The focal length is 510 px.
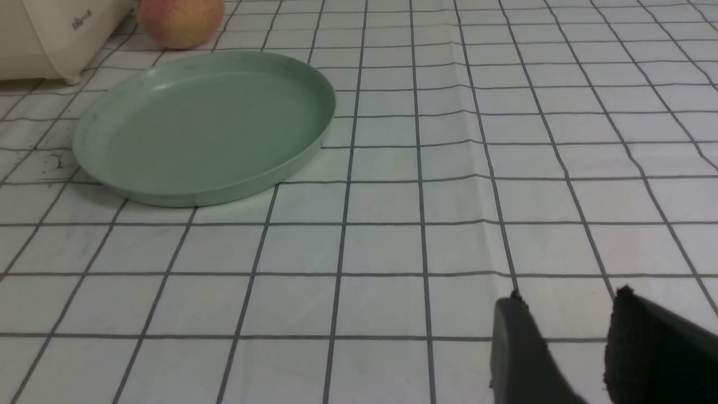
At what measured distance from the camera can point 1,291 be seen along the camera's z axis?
28.1 centimetres

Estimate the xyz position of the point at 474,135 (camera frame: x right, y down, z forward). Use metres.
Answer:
(0.075, -0.054, 0.363)

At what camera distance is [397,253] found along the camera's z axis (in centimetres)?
28.5

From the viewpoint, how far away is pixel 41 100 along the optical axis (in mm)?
430

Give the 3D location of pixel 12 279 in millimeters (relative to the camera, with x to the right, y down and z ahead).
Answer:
(-201, 38, 287)

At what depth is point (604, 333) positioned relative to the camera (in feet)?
0.790

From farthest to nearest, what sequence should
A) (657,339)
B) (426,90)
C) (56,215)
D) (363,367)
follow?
(426,90), (56,215), (363,367), (657,339)

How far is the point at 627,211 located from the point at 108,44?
477 millimetres

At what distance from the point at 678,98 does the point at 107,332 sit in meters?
0.401

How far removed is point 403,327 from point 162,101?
28.4 centimetres

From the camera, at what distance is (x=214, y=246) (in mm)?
297

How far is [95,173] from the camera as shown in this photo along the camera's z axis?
0.331m

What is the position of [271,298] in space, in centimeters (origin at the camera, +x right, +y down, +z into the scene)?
(-5.2, 4.6, 26.7)

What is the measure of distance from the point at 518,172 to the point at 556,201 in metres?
0.034

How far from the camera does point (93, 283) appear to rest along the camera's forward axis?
0.923ft

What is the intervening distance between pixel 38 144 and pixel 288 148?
7.54 inches

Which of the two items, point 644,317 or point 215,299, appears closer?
point 644,317

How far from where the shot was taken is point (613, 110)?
0.372m

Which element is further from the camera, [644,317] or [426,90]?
[426,90]

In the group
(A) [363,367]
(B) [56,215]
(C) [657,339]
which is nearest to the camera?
(C) [657,339]

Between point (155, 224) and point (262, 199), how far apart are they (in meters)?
0.065

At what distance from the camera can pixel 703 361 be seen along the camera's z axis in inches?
3.30

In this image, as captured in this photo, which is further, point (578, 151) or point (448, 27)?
point (448, 27)
